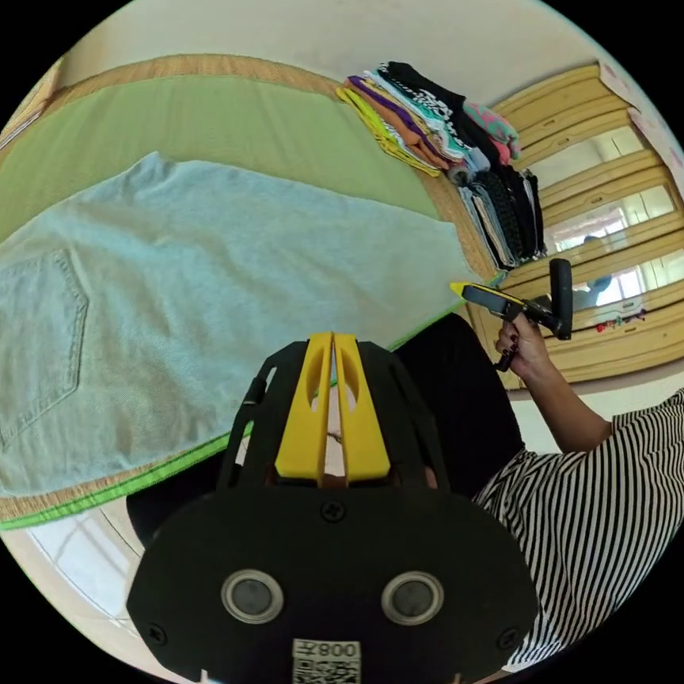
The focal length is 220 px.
depth margin the spot at (x=343, y=240) over the spot at (x=284, y=242) - 5.5 centimeters
the spot at (x=343, y=240) → the spot at (x=256, y=239) length - 14.4 centimeters
further back: the spot at (x=255, y=203) or the spot at (x=343, y=156) - the spot at (x=343, y=156)
closest to lens, the spot at (x=434, y=370) or the spot at (x=211, y=369) - the spot at (x=211, y=369)
